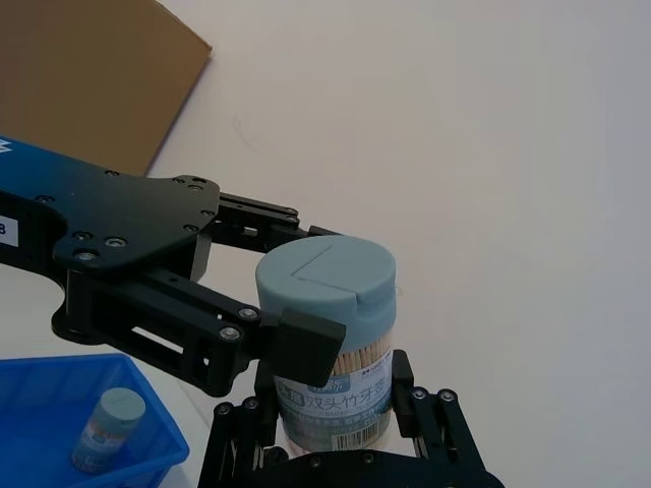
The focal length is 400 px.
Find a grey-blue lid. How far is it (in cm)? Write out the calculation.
Position in the image: (338, 279)
Endpoints: (258, 293), (395, 293)
Apparent span = 395 − 258 = 137 px
Physical span ≈ 4.0 cm
Distance = focal length × physical span / apparent span = 400 × 4.0 / 137 = 11.7 cm
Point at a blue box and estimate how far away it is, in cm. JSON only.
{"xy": [51, 395], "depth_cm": 47.7}
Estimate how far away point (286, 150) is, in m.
0.63
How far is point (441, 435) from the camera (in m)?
0.13
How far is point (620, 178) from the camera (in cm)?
38.3
